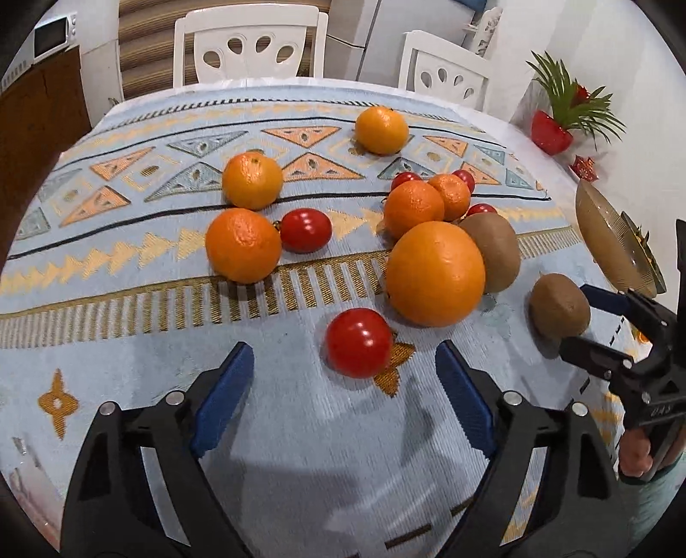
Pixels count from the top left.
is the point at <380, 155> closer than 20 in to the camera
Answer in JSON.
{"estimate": true}
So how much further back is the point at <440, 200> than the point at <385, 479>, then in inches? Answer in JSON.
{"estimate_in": 2.7}
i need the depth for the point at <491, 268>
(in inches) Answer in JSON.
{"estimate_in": 5.8}
